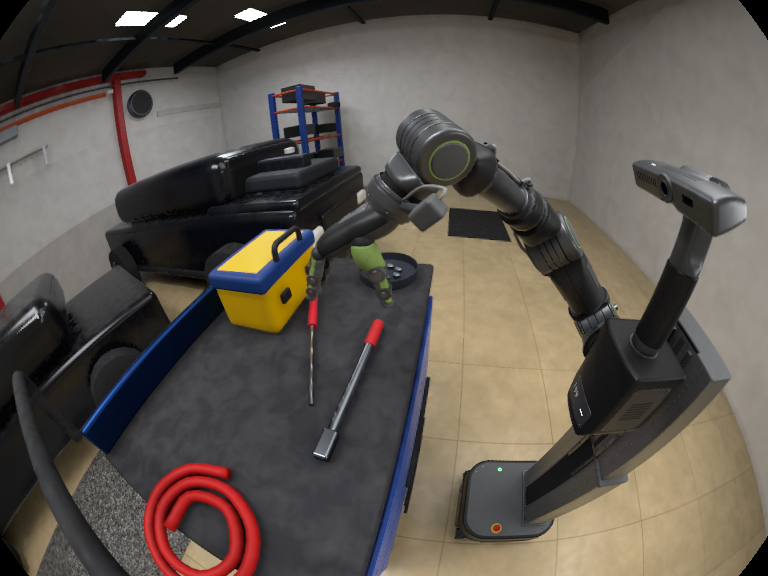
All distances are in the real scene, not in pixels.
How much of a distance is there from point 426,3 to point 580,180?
4.921 m

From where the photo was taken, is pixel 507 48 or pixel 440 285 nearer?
pixel 440 285

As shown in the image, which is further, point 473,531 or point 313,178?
point 313,178

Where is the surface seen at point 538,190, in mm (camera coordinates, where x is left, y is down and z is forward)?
(-3635, -2294, 5505)

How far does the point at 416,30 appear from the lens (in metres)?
4.077

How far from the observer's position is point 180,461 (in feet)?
1.183

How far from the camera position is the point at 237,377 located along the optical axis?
1.815 feet

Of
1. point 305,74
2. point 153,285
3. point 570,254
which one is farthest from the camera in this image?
point 305,74

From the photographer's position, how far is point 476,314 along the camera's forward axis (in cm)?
228.4

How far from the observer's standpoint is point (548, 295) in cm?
243.4

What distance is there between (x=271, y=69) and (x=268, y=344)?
25.267 ft

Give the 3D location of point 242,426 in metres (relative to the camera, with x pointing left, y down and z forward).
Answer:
(0.280, 0.275, 0.449)

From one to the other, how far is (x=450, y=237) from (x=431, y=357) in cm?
214.6

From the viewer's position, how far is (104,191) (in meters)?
3.270

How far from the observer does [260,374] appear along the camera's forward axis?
0.563 metres

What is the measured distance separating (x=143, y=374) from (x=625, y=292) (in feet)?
12.834

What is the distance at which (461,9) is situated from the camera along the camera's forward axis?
335.9 cm

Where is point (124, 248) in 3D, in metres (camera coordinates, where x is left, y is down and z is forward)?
(3.681, -0.560, 2.649)

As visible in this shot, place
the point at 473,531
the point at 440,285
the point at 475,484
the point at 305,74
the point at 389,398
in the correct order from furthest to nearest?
the point at 305,74 → the point at 440,285 → the point at 475,484 → the point at 473,531 → the point at 389,398

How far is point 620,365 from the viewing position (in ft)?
1.047

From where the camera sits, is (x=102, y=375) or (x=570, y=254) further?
(x=102, y=375)

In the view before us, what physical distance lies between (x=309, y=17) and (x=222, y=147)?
4557 millimetres

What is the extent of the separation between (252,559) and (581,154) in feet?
23.097
